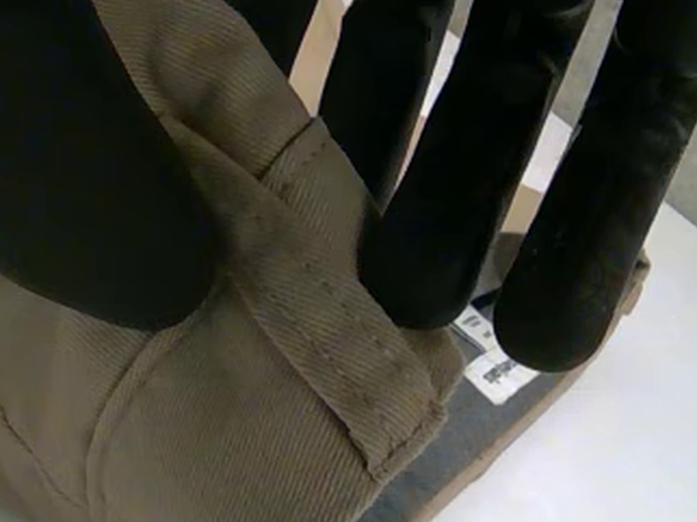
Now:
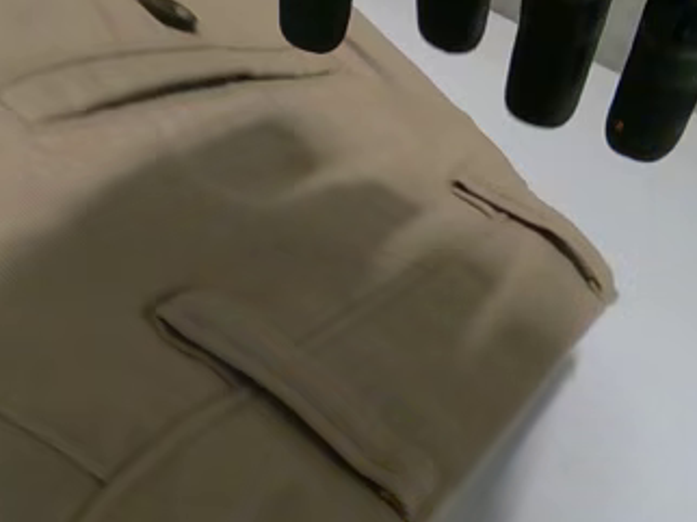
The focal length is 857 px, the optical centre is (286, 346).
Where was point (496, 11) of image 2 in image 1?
hidden
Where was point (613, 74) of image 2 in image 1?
[693, 227]
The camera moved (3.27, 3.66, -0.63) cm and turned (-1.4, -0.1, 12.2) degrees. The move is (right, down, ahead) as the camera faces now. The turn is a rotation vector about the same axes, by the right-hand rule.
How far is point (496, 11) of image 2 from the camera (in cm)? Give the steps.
In image 1: hidden, so can't triangulate
Estimated depth ≈ 65.2 cm
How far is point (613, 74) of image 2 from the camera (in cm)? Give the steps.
In image 1: (693, 227)
Lens distortion: small
Corrected for the turn = (693, 227) rotated by (1.4, 0.1, -12.2) degrees = (660, 122)
Shift in y = 122 - 74 = 48 px
Pixels from centre = 122 - 346 = -224 px
Depth = (focal length × move down - pixels from centre × move ahead) / shift = (857 × 3.66 - (-224) × (-0.63)) / 48 = (3136.62 - 141.12) / 48 = 2995.5 / 48 = 62.4 cm
